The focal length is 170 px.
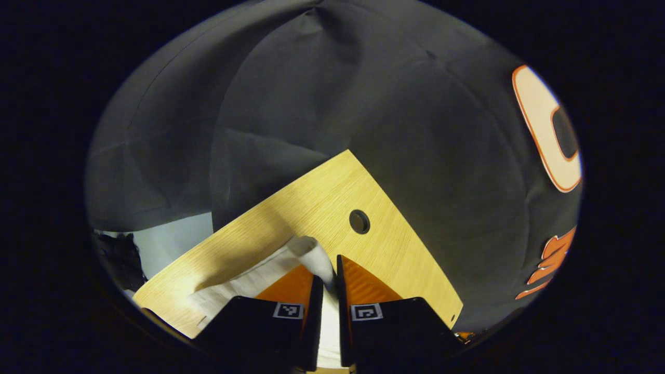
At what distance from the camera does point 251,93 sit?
254 millimetres

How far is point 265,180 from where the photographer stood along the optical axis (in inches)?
18.08

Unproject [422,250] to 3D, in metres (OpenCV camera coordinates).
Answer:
(0.282, 0.214, 0.428)

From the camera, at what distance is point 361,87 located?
0.257 meters

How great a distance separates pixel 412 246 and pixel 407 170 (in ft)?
0.823

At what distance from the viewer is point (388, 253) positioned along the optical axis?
1.130 ft

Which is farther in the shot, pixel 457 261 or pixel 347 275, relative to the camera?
pixel 457 261

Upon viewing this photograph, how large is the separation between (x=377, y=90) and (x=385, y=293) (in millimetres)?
331

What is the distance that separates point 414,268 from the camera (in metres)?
0.372

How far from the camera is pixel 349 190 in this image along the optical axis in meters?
0.366

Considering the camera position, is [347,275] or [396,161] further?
[396,161]

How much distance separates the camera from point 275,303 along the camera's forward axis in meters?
0.063

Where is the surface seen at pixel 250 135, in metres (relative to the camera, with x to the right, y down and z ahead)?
(-0.192, -0.145, 0.343)

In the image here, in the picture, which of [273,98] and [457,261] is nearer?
[273,98]

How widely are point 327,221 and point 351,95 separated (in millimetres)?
282

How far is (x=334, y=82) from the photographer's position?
0.263 metres

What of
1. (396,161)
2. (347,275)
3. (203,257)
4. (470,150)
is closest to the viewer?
(347,275)

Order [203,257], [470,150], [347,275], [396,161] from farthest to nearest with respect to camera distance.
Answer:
[396,161] → [470,150] → [203,257] → [347,275]

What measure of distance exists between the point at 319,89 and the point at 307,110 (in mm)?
61

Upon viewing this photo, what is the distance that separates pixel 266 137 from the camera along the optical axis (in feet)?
1.173

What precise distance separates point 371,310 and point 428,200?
0.361 m

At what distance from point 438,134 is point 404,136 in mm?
70

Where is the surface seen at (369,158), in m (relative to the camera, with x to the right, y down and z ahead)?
(0.088, -0.083, 0.371)
